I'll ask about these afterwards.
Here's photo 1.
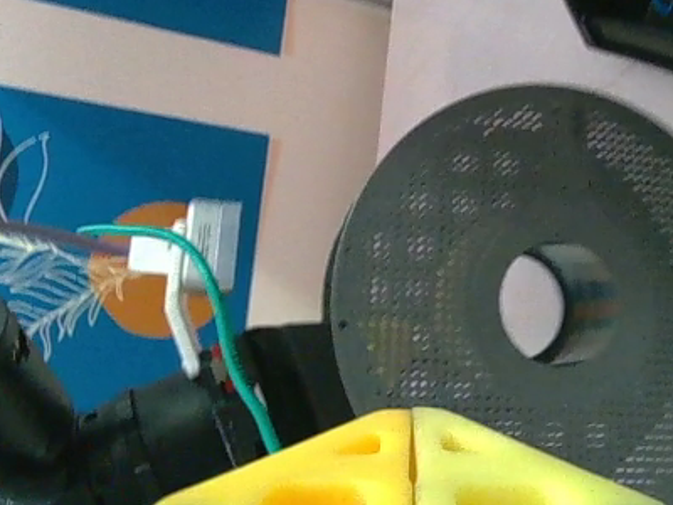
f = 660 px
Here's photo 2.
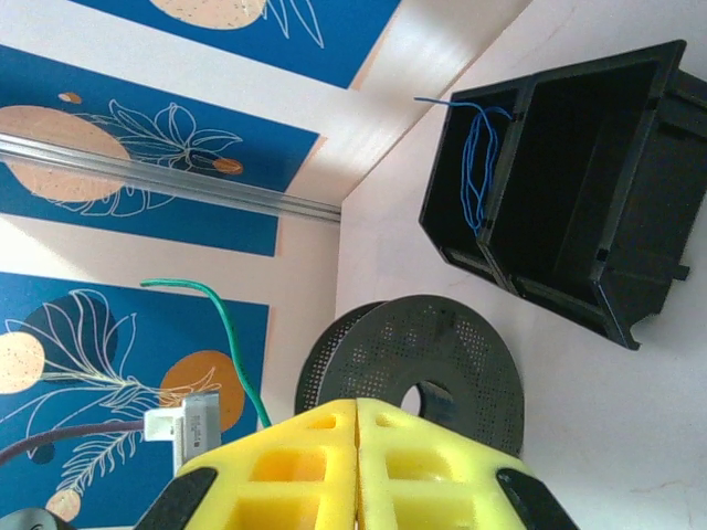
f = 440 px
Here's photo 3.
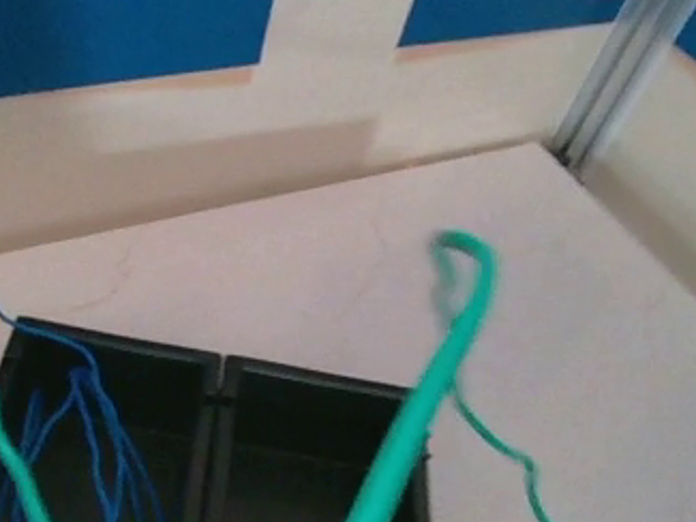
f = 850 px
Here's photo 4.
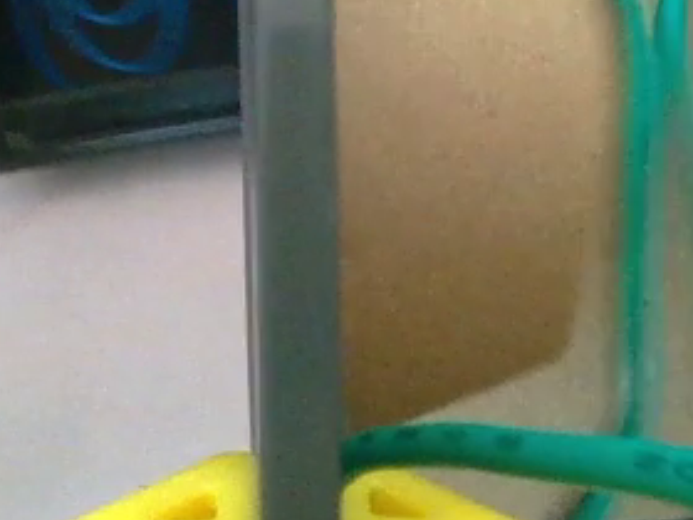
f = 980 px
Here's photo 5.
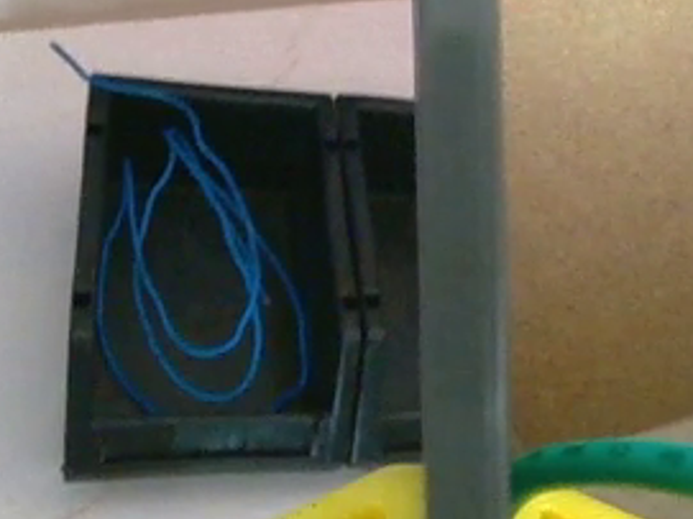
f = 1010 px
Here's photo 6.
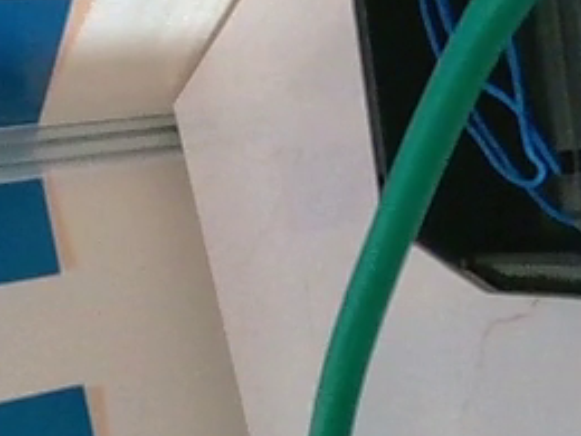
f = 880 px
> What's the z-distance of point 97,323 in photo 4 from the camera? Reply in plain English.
I'd say 36.6 cm.
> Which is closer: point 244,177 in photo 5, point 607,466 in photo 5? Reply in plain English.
Point 607,466 in photo 5 sits closer.
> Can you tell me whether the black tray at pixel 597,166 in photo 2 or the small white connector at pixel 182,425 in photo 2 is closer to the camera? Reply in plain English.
The small white connector, it seems.
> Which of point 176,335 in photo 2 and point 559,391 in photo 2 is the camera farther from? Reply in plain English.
Probably point 176,335 in photo 2.
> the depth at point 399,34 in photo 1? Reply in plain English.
Maybe 83.3 cm.
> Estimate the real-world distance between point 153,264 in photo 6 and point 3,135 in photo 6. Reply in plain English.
I get 19.2 cm.
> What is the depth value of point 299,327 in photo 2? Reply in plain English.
Looks like 94.6 cm.
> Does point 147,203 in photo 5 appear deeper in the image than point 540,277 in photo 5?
yes
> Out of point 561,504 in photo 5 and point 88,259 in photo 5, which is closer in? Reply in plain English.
Pretty sure it's point 561,504 in photo 5.
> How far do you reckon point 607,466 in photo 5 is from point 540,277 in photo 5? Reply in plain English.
About 2.3 cm apart.
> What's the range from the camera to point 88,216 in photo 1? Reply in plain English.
80.2 cm or so.
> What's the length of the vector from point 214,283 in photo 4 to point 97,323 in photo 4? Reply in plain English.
approx 4.6 cm
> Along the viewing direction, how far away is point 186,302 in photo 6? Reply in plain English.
About 88.6 cm from the camera.
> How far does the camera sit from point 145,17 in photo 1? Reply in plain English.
Around 83.1 cm.
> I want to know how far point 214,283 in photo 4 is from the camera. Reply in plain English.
Roughly 37.3 cm from the viewpoint.
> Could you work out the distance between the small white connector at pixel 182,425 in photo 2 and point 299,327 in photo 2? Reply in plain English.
66.5 cm
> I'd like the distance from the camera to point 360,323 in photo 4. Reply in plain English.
Around 9.5 cm.
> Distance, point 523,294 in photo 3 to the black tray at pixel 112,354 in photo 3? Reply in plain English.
37.0 cm or so.
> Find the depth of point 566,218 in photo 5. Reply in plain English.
Close to 9.6 cm.
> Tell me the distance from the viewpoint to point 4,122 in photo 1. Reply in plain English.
Estimated at 78.0 cm.
